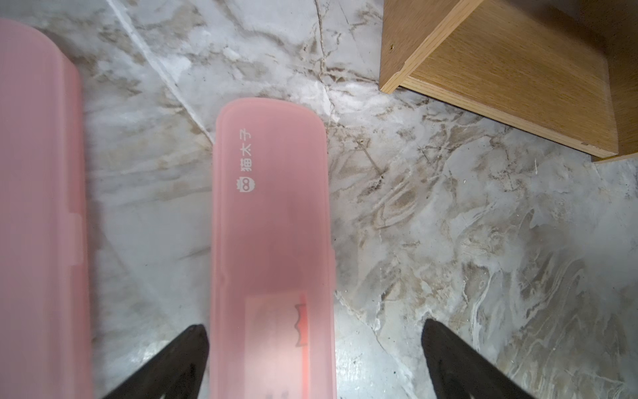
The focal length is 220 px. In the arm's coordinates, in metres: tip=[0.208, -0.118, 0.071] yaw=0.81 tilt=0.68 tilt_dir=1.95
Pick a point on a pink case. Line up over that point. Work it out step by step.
Pink case: at (273, 207)
Where the gripper would land: (291, 305)
Offset right in the picture ≈ -0.013 m
Offset up in the picture ≈ 0.055 m
Picture right, in the arm's axes = (cos(yaw), sin(yaw)) = (cos(0.81), sin(0.81)) = (0.689, 0.724)
Picture up, in the arm's axes = (-sin(yaw), cos(yaw)) = (-0.724, 0.689)
Move = offset right · picture right + offset up · picture up = -0.013 · (0.689, 0.724) + 0.055 · (-0.724, 0.689) = (-0.049, 0.028) m
New position = tip + move = (0.208, -0.118) + (-0.049, 0.028) = (0.159, -0.090) m
Length of the move = √((-0.049)² + 0.028²) = 0.056 m
Already lined up (within 0.02 m)? 0.056 ≥ 0.02, so no
